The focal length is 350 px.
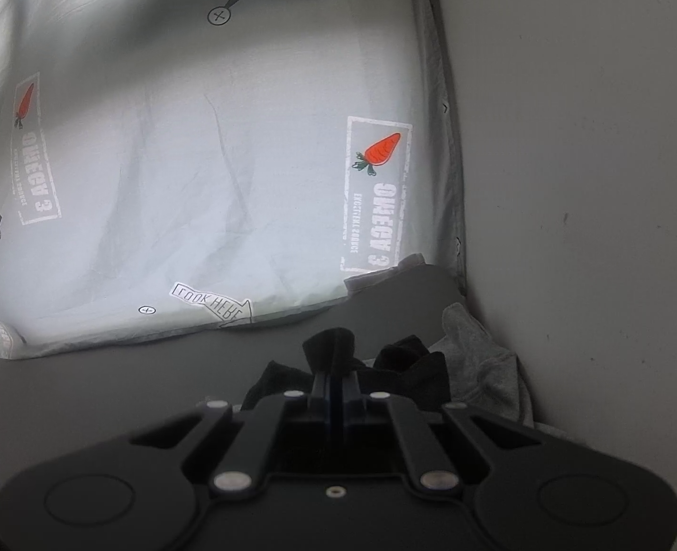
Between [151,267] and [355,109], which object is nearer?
[355,109]

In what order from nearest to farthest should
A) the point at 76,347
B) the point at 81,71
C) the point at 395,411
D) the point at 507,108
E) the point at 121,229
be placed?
the point at 395,411 → the point at 507,108 → the point at 81,71 → the point at 121,229 → the point at 76,347

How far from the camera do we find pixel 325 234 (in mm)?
477

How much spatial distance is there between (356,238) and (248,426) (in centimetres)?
42.5

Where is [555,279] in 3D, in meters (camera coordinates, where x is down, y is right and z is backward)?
(0.001, 0.158, -0.222)

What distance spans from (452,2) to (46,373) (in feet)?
2.78

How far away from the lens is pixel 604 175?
0.482 ft

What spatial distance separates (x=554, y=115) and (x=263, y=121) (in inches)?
12.65

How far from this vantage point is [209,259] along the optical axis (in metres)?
0.47

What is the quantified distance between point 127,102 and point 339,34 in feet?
0.90

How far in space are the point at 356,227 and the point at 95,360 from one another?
0.50 metres

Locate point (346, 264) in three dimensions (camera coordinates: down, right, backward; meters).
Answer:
(-0.016, 0.011, -0.508)

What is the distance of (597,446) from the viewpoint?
164mm

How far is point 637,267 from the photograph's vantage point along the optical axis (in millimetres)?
131

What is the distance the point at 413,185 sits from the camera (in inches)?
17.92

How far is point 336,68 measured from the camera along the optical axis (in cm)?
37.0

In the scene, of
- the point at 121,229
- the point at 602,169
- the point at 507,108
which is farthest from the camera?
the point at 121,229

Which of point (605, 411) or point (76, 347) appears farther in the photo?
point (76, 347)

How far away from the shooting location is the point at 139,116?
362mm

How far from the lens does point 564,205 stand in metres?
0.20

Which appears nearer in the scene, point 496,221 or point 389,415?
point 389,415

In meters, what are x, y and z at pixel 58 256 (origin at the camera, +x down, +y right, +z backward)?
(-0.037, -0.445, -0.431)

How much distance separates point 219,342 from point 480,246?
1.262 ft
